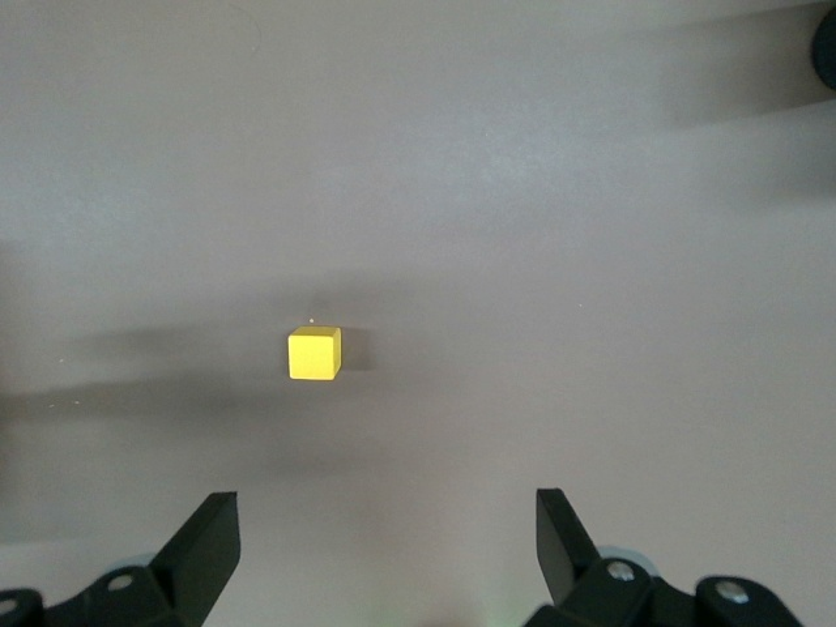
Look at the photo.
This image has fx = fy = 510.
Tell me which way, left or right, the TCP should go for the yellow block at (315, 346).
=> left
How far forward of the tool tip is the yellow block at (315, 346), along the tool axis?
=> 0.377 m
